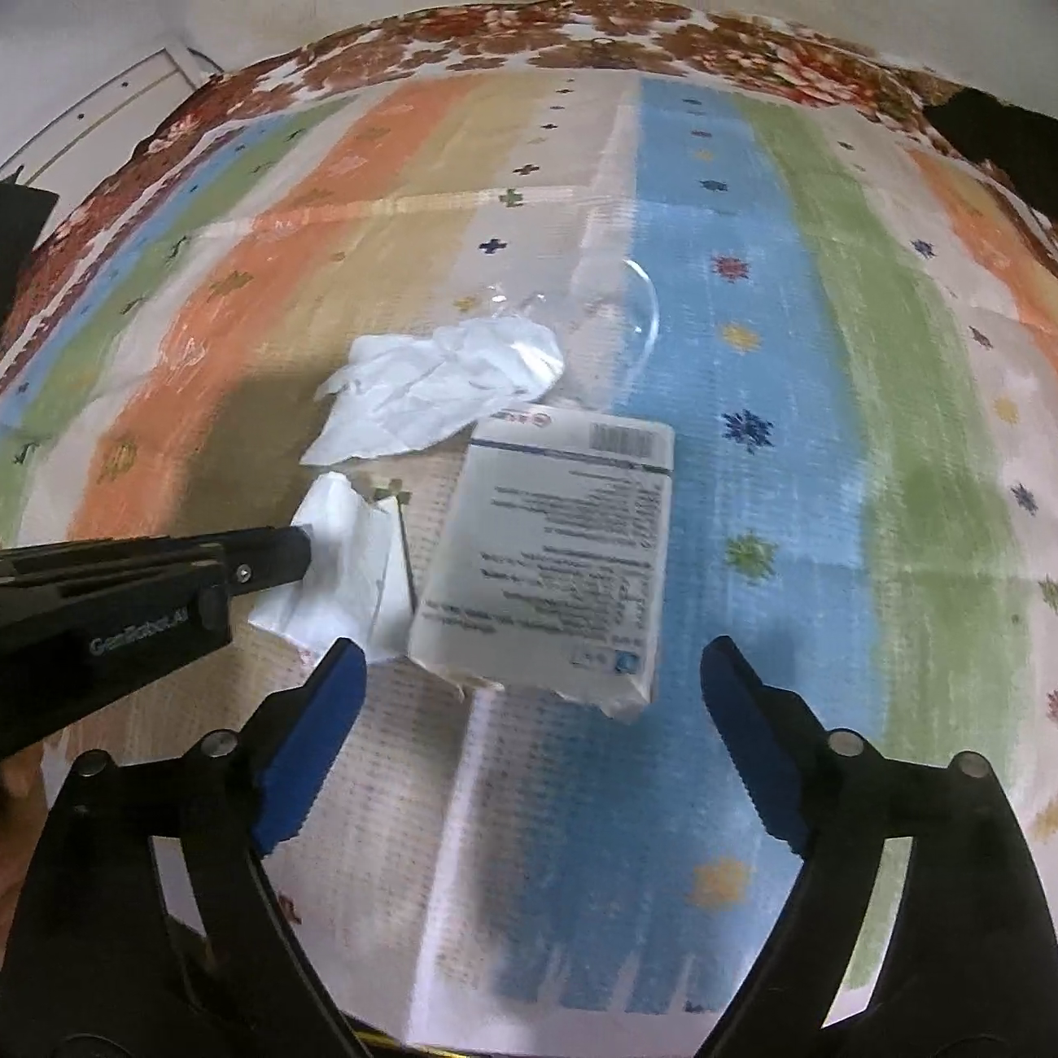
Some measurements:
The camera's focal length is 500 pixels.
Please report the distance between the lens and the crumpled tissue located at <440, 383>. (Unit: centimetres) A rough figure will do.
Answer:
20 centimetres, roughly.
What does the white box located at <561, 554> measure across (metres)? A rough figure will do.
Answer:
Around 0.07 metres, I'd say.
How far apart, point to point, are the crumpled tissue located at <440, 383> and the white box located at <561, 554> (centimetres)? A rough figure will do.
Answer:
It comes to 9 centimetres.
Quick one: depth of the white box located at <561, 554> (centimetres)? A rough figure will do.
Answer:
Looks like 15 centimetres.
